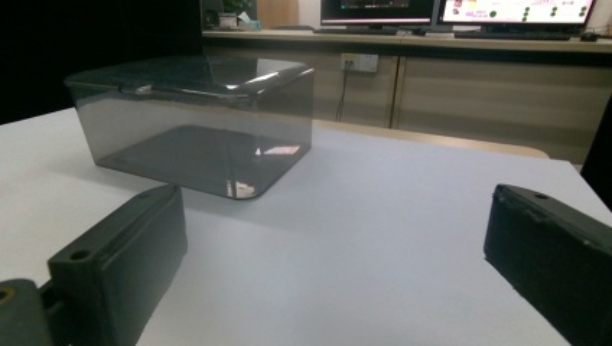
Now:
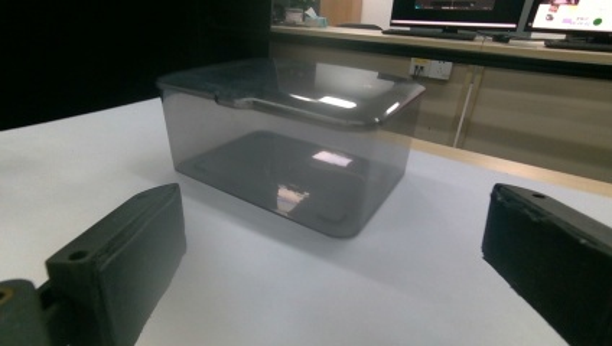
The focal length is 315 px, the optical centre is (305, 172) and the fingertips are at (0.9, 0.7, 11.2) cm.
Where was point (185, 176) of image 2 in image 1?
[106, 169]
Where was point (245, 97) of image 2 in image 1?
[144, 85]
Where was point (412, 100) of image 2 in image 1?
[300, 77]
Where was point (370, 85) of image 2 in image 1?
[265, 67]
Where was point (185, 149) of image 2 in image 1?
[104, 145]
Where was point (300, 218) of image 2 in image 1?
[211, 189]
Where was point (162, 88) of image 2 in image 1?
[70, 86]
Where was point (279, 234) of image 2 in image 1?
[192, 203]
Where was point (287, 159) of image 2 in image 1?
[203, 143]
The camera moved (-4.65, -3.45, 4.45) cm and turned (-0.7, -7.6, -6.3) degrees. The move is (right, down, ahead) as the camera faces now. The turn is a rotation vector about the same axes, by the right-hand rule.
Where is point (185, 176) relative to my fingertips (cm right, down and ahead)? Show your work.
Match in image 1: (106, 169)
Lens distortion: small
Without the rotation = (106, 169) rotated by (0.7, 7.6, 6.3) degrees = (162, 147)
Shift in y = 147 − 176 = -29 px
Pixels from centre = 147 − 172 = -25 px
Depth = (focal length × move down − pixels from centre × move ahead) / shift = (315 × (-3.45) − (-25) × 4.45) / (-29) = (-1086.75 − (-111.25)) / (-29) = -975.5 / (-29) = 33.6 cm
Right of the camera = (x − centre x) × depth / focal length = (185 − 305) × 33.6 / 315 = -12.8 cm
Down from the camera = (y − centre y) × depth / focal length = (176 − 172) × 33.6 / 315 = 0.4 cm
From the fingertips = (right, down, depth) − fingertips = (-12.8, 0.4, 33.6) − (0.9, 0.7, 11.2) = (-13.7, -0.3, 22.4) cm
Between the fingers? no
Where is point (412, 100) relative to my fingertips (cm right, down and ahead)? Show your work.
Match in image 1: (300, 77)
Lens distortion: small
Without the rotation = (300, 77) rotated by (0.7, 7.6, 6.3) degrees = (353, 74)
Shift in x = 353 − 412 = -59 px
Pixels from centre = 353 − 305 = 48 px
Depth = (focal length × move right − pixels from centre × move ahead) / shift = (315 × (-4.65) − 48 × 4.45) / (-59) = (-1464.75 − 213.6) / (-59) = -1678.35 / (-59) = 28.4 cm
Right of the camera = (x − centre x) × depth / focal length = (412 − 305) × 28.4 / 315 = 9.6 cm
Down from the camera = (y − centre y) × depth / focal length = (100 − 172) × 28.4 / 315 = -6.5 cm
From the fingertips = (right, down, depth) − fingertips = (9.6, -6.5, 28.4) − (0.9, 0.7, 11.2) = (8.7, -7.2, 17.2) cm
Between the fingers? no
